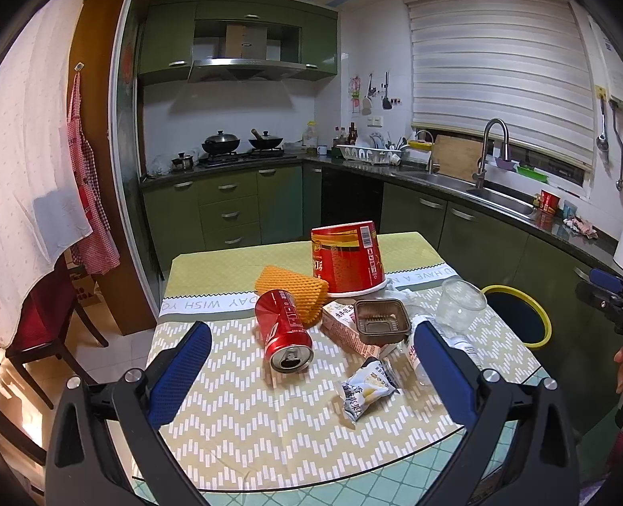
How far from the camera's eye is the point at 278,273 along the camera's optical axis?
0.427m

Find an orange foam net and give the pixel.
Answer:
(292, 292)

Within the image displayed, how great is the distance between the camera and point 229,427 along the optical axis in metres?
0.216

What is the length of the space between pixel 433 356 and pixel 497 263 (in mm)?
1013

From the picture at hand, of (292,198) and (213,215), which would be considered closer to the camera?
(213,215)

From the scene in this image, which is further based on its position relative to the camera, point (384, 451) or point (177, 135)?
point (177, 135)

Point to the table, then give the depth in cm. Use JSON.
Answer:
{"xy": [274, 413], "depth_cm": 23.8}

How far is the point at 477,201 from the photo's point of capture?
2.784 feet

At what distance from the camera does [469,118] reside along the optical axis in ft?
3.931

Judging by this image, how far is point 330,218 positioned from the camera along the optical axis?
1798mm

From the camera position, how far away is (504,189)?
108.8 cm

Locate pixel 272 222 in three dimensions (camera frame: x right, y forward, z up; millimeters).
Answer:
(-326, 2015, 252)

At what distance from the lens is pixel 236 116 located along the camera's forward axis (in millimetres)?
1939

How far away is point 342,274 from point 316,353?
124 millimetres

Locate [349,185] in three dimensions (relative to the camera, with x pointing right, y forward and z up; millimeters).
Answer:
(241, 1527, 431)

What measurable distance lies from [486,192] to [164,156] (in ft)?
7.277

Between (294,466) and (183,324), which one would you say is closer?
(294,466)

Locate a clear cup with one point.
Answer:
(460, 304)

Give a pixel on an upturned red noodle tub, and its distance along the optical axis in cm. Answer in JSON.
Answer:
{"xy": [346, 256], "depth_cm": 36.8}

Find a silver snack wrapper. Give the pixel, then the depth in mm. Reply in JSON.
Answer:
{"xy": [368, 387], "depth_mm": 239}

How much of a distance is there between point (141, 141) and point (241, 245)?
128.6 centimetres

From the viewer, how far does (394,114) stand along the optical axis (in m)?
1.654

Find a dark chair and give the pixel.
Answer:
(47, 334)
